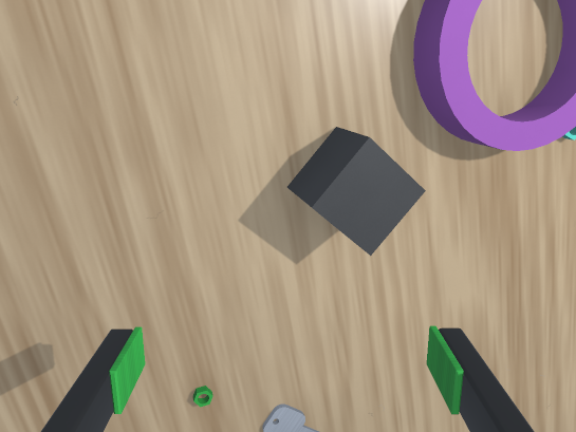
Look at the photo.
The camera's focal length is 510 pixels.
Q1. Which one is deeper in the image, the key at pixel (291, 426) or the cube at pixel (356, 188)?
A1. The key is more distant.

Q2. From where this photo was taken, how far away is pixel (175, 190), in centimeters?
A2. Somewhere near 25.1 cm.

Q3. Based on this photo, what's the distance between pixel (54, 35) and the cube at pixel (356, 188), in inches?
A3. roughly 5.8 in

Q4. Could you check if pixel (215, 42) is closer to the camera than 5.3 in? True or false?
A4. False.

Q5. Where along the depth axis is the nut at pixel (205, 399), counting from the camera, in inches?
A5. The depth is 11.3 in.

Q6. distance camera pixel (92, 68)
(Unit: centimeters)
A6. It's about 22.6 cm away.

